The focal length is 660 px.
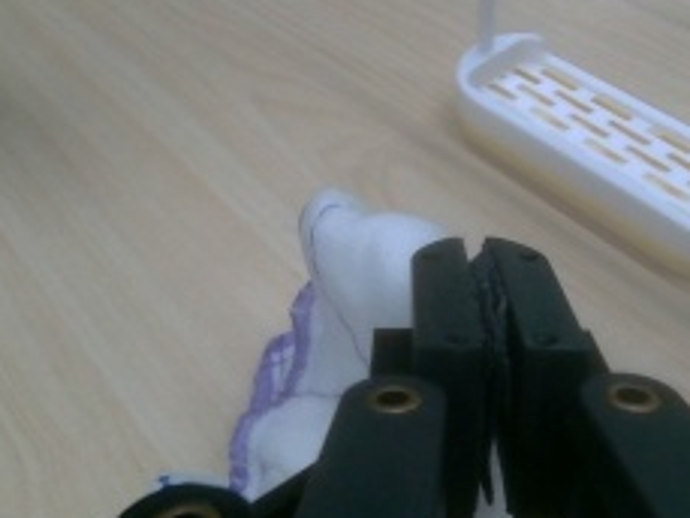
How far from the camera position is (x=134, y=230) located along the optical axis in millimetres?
293

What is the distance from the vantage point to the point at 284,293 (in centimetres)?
26.4

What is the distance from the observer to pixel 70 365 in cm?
25.3

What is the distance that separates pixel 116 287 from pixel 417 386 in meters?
0.226

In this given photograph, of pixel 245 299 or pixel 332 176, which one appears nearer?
pixel 245 299

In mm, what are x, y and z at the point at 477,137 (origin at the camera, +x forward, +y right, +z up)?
(303, 63, 57)

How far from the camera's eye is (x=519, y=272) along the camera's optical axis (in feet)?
0.300

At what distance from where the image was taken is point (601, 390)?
6.9 cm

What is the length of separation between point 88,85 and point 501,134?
8.74 inches

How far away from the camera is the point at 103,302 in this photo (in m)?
0.270

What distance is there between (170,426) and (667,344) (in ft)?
0.592

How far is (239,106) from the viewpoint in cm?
34.1

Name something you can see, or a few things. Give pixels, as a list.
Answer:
- cloth (357,278)

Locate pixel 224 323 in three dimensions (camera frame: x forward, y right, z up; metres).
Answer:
(0.258, -0.045, -0.025)

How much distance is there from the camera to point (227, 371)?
0.803ft

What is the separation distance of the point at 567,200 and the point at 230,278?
14.6 cm

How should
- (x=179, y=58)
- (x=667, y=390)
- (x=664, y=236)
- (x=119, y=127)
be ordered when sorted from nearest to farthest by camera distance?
(x=667, y=390) → (x=664, y=236) → (x=119, y=127) → (x=179, y=58)

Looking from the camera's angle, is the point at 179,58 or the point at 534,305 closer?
the point at 534,305
